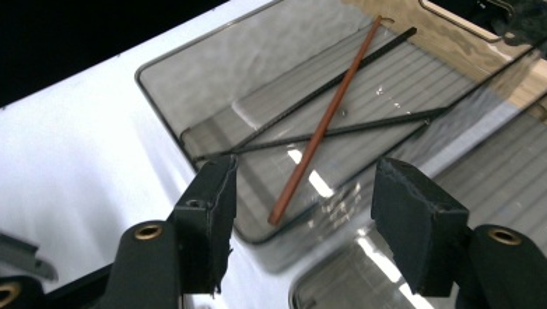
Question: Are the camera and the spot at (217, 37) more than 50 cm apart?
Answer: No.

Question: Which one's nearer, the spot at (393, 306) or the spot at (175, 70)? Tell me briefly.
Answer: the spot at (393, 306)

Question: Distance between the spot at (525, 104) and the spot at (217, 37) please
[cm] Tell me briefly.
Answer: Best guess: 25.4 cm.

